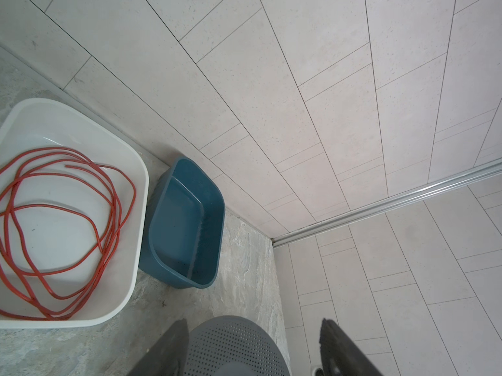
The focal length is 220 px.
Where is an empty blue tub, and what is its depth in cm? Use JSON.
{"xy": [185, 285], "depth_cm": 37.3}
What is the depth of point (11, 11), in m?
0.289
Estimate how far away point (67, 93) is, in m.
0.380
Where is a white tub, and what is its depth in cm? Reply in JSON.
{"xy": [135, 255], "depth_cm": 29.6}
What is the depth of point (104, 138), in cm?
32.7
